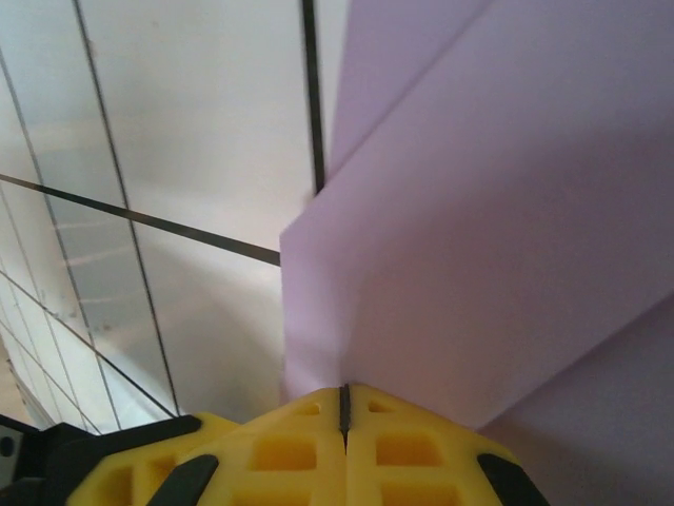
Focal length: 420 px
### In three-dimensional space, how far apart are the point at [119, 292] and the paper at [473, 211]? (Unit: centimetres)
17 centimetres.

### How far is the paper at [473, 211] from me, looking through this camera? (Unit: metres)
0.07 metres.

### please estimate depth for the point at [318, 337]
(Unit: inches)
4 inches.

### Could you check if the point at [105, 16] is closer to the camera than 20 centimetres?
Yes.

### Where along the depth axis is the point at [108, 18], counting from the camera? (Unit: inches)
5 inches.

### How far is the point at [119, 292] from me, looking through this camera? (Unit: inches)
7 inches.

